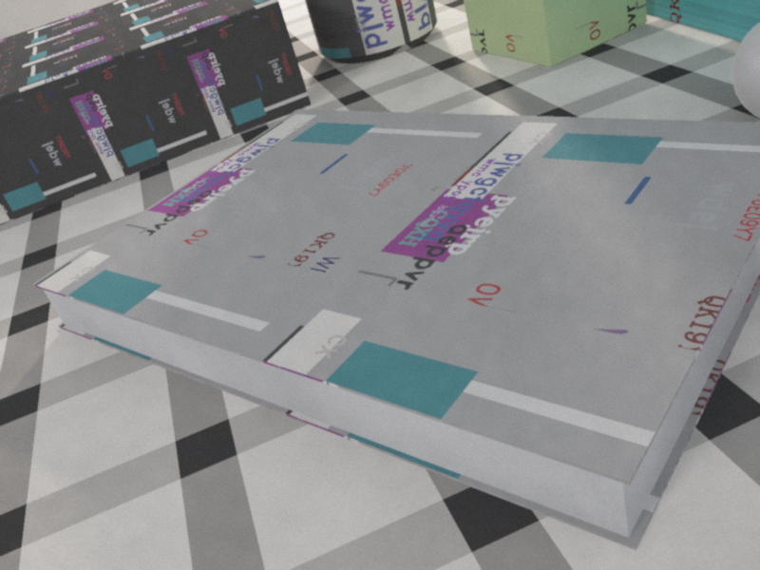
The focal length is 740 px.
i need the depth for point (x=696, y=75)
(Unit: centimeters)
Roughly 32.5 centimeters
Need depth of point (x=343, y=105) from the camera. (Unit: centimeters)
Roughly 40.9 centimeters
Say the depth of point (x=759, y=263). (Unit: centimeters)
Roughly 20.2 centimeters
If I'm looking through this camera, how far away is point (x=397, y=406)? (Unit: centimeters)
Roughly 16.8 centimeters
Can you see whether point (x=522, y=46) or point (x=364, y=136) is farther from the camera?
Point (x=522, y=46)
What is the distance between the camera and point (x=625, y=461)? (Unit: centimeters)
Roughly 14.0 centimeters
